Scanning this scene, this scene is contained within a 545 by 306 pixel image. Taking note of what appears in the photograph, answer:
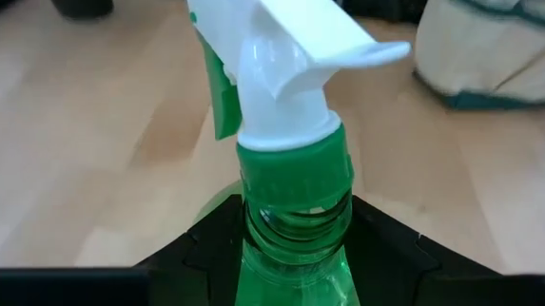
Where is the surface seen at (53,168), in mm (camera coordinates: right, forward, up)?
(-172, 235, -12)

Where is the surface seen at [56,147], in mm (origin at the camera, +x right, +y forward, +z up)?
(-180, 248, 4)

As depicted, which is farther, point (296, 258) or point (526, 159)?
point (526, 159)

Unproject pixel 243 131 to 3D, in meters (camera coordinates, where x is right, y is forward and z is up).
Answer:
(-0.008, 0.082, 0.006)

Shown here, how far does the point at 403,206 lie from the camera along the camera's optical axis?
243mm

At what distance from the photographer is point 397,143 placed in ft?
0.941

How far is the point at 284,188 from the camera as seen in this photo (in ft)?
0.259

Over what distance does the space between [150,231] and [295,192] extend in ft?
0.541

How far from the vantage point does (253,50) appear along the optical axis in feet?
0.247

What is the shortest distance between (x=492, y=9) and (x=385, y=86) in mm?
116

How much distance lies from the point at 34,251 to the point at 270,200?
0.647 ft

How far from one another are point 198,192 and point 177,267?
0.181 meters

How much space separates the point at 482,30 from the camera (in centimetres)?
25.7

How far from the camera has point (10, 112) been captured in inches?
10.56

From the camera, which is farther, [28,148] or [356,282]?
[28,148]

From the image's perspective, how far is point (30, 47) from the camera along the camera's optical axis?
13.19 inches

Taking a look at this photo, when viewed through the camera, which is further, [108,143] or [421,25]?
[421,25]

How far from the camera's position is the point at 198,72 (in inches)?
13.03

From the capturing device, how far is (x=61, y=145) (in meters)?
0.250

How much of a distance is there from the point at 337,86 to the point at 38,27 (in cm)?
36.6

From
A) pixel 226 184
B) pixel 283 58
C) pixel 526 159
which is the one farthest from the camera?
pixel 526 159

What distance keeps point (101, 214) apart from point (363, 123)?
23.9cm

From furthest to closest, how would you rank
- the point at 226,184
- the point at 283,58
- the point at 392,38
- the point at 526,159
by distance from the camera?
1. the point at 392,38
2. the point at 526,159
3. the point at 226,184
4. the point at 283,58
